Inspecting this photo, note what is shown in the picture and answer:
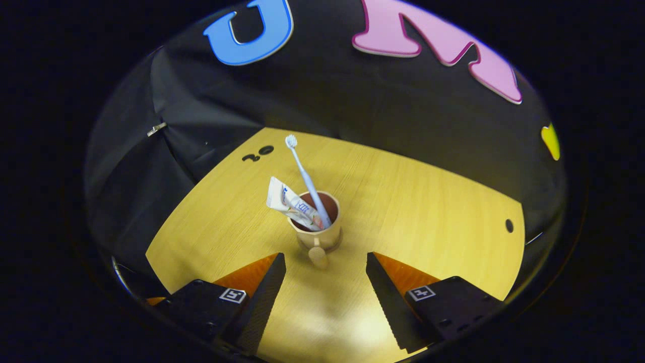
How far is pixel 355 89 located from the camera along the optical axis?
28.1cm

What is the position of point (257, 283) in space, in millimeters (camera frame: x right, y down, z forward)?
(-46, 78, 87)

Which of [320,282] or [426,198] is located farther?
[426,198]

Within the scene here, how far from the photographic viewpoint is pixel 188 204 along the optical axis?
1.213ft

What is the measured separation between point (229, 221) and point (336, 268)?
268 mm

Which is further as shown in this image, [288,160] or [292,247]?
[288,160]

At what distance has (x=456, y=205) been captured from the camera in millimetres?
298

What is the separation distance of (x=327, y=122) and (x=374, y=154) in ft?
0.557

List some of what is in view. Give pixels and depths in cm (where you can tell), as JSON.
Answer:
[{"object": "cup", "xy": [327, 239]}, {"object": "toothpaste", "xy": [292, 204]}, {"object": "toothbrush", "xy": [305, 175]}, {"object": "yellow wooden table", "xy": [428, 201], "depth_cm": 31.9}]

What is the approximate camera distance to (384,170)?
1.301 feet

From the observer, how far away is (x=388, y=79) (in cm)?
22.5

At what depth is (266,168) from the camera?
1.449ft

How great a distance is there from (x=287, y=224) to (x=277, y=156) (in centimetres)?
25.8

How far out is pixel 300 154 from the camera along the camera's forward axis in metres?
0.471

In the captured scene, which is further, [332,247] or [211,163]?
[211,163]

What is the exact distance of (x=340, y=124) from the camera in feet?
1.362

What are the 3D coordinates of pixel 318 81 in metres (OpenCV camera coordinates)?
(-0.010, -0.264, 0.292)

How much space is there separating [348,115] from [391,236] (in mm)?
331
